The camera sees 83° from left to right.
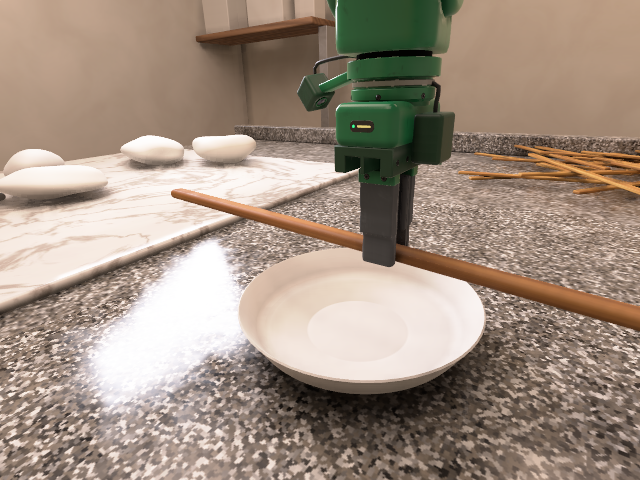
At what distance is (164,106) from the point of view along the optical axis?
249.8cm

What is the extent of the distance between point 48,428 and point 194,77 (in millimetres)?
2775

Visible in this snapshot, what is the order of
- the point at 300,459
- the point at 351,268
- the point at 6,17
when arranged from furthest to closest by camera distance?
the point at 6,17 → the point at 351,268 → the point at 300,459

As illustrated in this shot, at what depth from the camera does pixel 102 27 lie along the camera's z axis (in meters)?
2.102

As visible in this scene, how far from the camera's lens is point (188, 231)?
697 mm

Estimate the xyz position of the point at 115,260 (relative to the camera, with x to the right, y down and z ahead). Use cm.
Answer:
(-33.1, 3.3, 58.8)

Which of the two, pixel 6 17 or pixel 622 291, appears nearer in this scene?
pixel 622 291

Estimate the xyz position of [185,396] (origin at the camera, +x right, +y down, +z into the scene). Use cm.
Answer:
(-12.5, 14.6, 33.8)

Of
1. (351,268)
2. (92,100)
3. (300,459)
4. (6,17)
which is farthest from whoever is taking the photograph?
(92,100)

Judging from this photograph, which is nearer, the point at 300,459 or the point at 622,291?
the point at 300,459

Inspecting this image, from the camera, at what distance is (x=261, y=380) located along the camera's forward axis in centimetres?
35.4

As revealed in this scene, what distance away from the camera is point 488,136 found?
1.442 m

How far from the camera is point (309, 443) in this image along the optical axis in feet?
0.949

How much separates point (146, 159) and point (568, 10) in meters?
2.027

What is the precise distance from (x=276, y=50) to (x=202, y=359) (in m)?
2.841

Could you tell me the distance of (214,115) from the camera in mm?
2845

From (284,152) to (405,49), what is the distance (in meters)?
1.488

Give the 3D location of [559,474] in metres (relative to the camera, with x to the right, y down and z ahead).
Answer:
(0.172, 0.168, 0.260)

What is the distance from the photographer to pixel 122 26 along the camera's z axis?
218.6 centimetres

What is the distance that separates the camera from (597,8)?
1673 mm

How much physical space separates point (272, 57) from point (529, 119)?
187.0 centimetres

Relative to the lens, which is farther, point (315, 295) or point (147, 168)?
point (147, 168)

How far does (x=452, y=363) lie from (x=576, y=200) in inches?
30.64
